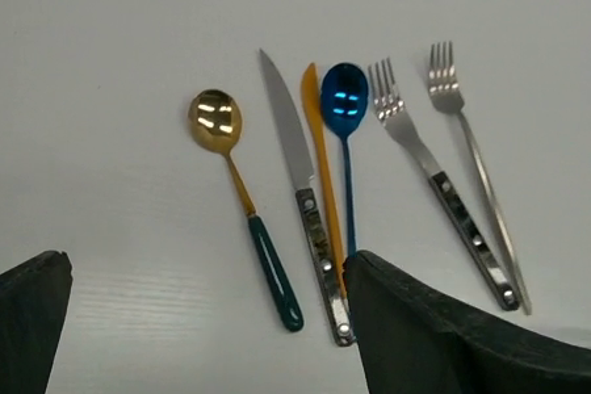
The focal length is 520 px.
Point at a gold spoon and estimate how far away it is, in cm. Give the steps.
Position in the image: (216, 122)
Opposite edges: (205, 91), (282, 324)
Span in the image = √((282 - 205)² + (324 - 91)²) = 245 px
Physical span ≈ 17.7 cm
Distance = focal length · physical span / span in the image = 520 · 17.7 / 245 = 37.6 cm
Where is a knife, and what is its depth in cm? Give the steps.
Position in the image: (289, 128)
Opposite edges: (271, 59), (348, 345)
Span in the image = √((348 - 271)² + (345 - 59)²) = 296 px
Physical span ≈ 22.5 cm
Distance = focal length · physical span / span in the image = 520 · 22.5 / 296 = 39.5 cm
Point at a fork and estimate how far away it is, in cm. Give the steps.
Position in the image: (394, 116)
Opposite edges: (371, 66), (503, 309)
Span in the image = √((503 - 371)² + (309 - 66)²) = 277 px
Physical span ≈ 21.6 cm
Distance = focal length · physical span / span in the image = 520 · 21.6 / 277 = 40.5 cm
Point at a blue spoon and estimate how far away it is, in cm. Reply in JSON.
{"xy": [344, 92], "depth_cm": 39.0}
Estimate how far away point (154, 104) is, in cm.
39.0
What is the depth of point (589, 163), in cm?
42.6
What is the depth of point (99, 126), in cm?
38.0
